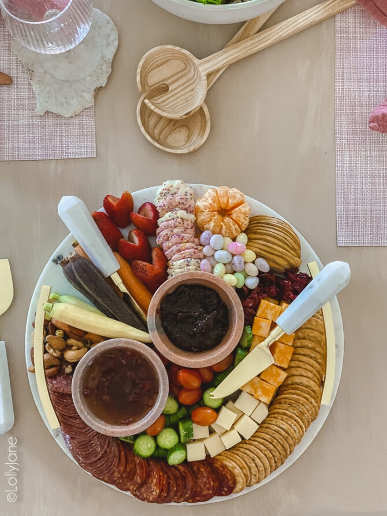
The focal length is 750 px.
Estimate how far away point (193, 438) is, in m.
0.842
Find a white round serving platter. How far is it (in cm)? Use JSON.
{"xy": [67, 288], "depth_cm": 86.3}
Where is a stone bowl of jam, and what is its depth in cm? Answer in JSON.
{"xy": [120, 387], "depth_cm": 80.7}
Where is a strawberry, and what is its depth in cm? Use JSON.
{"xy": [152, 270], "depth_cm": 83.4}
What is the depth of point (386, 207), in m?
0.912
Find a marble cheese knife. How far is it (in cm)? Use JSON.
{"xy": [288, 325], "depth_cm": 79.8}
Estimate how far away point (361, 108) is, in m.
0.917
